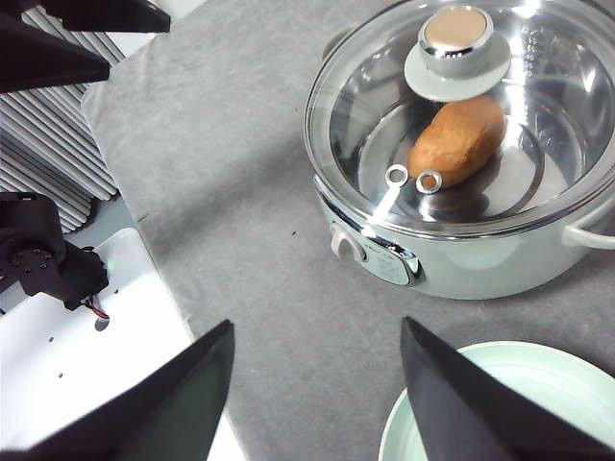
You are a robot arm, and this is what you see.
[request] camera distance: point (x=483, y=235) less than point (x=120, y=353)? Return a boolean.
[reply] true
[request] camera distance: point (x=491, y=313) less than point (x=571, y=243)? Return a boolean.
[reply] false
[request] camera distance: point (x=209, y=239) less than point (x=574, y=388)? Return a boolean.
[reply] false
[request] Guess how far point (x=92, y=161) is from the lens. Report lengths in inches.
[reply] 62.3
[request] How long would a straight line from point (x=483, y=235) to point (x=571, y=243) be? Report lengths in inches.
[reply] 2.4
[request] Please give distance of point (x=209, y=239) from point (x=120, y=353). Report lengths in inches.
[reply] 6.1
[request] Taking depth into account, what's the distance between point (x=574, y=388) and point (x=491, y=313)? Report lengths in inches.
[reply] 3.2
